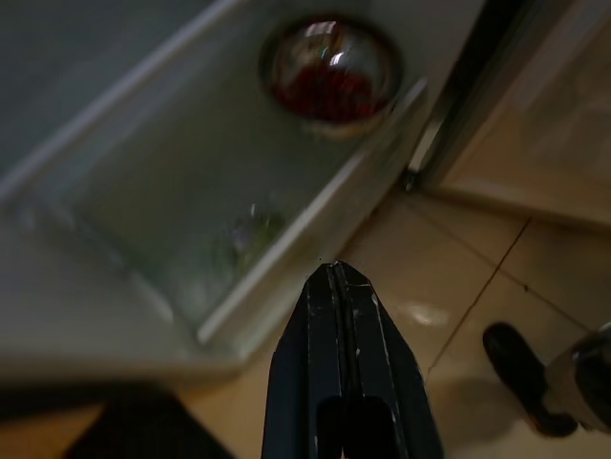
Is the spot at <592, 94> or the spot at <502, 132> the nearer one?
the spot at <592, 94>
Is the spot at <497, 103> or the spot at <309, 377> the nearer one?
the spot at <309, 377>
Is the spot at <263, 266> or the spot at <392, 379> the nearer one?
the spot at <392, 379>
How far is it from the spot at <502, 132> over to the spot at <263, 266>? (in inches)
16.4 inches
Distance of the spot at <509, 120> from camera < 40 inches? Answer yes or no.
yes
